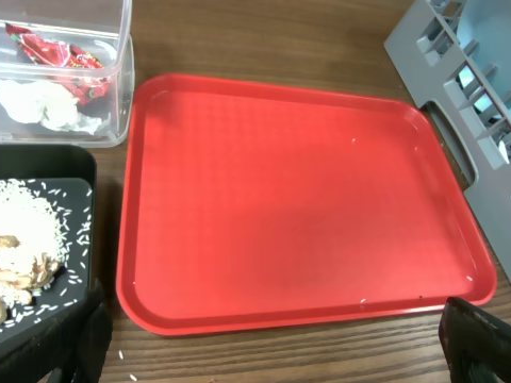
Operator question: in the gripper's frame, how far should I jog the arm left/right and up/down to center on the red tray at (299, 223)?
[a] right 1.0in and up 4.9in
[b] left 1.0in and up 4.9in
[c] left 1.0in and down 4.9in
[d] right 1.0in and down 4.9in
d

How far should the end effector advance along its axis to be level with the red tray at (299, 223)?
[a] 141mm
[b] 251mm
b

